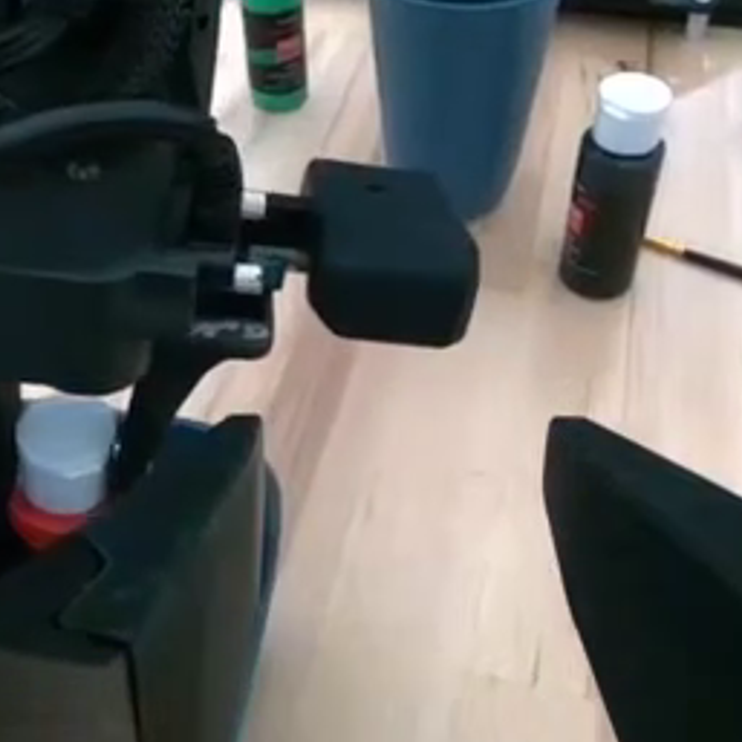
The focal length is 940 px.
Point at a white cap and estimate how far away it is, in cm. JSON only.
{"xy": [70, 425], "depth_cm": 24.8}
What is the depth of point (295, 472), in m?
0.360
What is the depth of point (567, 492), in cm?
9.8
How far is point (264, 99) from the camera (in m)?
0.532
